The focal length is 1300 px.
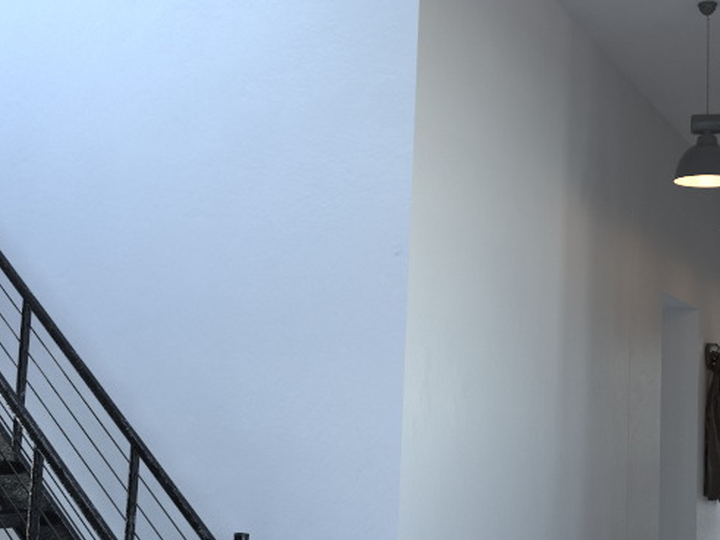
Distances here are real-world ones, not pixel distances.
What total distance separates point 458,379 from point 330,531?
0.84 m

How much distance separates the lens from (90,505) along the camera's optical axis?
4.07 metres

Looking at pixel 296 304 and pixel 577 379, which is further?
pixel 577 379

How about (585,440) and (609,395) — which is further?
(609,395)

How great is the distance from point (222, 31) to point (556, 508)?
2.82 meters

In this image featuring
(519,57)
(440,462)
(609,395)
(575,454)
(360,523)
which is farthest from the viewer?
(609,395)

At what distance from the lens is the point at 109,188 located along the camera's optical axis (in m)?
5.23

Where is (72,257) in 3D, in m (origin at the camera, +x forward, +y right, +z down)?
(5.27, -1.18, -0.05)

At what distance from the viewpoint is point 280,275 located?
4.86 m

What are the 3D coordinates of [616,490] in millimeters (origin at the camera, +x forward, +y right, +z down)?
(7388, 1416, 1224)

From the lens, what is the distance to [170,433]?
4.97 m

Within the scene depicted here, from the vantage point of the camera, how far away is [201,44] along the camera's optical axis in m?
5.13

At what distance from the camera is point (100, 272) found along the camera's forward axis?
5.20 metres

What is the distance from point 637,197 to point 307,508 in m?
3.93

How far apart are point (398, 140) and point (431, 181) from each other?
9.2 inches

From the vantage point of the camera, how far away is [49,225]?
5.34m

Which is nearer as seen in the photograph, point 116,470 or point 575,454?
point 116,470

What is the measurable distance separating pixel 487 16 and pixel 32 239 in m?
2.12

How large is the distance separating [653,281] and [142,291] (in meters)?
4.17

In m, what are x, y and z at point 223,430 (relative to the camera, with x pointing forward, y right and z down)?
(4.87, -0.51, 0.60)

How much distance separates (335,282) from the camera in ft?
15.6

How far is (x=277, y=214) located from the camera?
489 centimetres

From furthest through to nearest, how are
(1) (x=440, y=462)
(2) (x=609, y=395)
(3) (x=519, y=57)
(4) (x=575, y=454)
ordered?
(2) (x=609, y=395), (4) (x=575, y=454), (3) (x=519, y=57), (1) (x=440, y=462)
